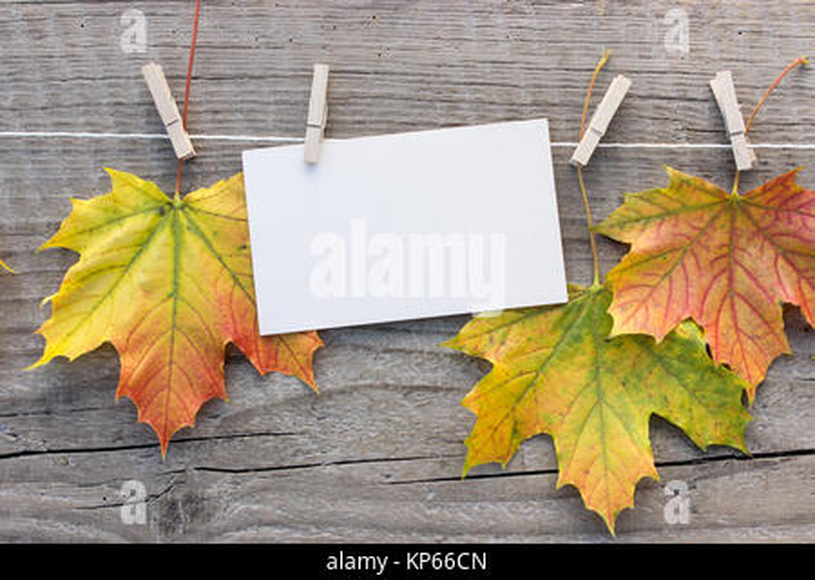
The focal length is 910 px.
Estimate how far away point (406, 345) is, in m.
0.328
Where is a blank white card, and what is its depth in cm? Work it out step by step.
Location: (406, 225)
Edges: (254, 243), (555, 211)
Size in the image = √((555 − 254)² + (243 − 211)²) = 303 px
Actual size ≈ 10.6 cm
Distance from the camera = focal length × actual size ÷ size in the image = 910 × 10.6 ÷ 303 = 31.8 cm
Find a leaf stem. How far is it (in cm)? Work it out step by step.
Location: (580, 169)
Edges: (594, 285), (604, 51)
Size in the image = √((604 − 594)² + (285 − 51)²) = 234 px
Actual size ≈ 8.3 cm
Distance from the camera = focal length × actual size ÷ size in the image = 910 × 8.3 ÷ 234 = 32.3 cm
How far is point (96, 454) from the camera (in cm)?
32.7
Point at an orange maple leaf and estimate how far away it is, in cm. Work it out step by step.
Location: (167, 298)
Edges: (91, 200), (225, 396)
Size in the image = √((225 − 91)² + (396 − 200)²) = 237 px
Actual size ≈ 8.2 cm
Distance from the camera = focal length × actual size ÷ size in the image = 910 × 8.2 ÷ 237 = 31.5 cm
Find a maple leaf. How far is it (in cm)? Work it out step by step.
Location: (594, 394)
Edges: (446, 343), (747, 419)
Size in the image = √((747 − 446)² + (419 − 343)²) = 310 px
Actual size ≈ 10.8 cm
Distance from the camera = focal length × actual size ÷ size in the image = 910 × 10.8 ÷ 310 = 31.7 cm
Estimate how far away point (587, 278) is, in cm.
32.6
